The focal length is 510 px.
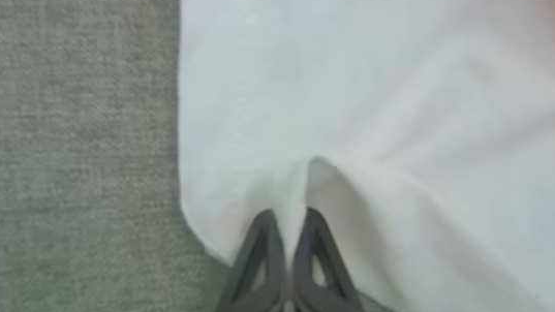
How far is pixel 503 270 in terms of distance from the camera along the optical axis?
0.113 metres

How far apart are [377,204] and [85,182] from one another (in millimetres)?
60

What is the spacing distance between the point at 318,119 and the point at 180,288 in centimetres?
4.6

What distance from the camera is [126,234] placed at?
96 mm

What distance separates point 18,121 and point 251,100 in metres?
0.046

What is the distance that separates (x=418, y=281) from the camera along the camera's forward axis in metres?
0.108

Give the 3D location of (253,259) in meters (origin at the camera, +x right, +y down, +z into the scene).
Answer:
(-0.004, 0.018, 0.088)

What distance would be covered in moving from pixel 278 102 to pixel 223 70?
1.3cm

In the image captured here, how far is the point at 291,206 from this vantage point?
0.321 feet

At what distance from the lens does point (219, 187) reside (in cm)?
10.2

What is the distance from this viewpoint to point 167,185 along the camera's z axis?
100 millimetres

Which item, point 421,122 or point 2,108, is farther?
point 421,122

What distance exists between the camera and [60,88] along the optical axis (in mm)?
97

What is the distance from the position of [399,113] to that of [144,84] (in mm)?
57

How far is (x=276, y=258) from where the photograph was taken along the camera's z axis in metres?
0.087

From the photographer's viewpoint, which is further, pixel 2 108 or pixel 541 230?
pixel 541 230

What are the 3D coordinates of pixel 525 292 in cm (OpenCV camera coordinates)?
(5.7, 3.1, 11.4)

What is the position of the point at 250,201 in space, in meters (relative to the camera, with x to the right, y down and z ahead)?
(-0.005, 0.009, 0.102)

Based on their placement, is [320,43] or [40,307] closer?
[40,307]

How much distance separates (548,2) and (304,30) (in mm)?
66

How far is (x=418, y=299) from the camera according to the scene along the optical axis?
108 mm
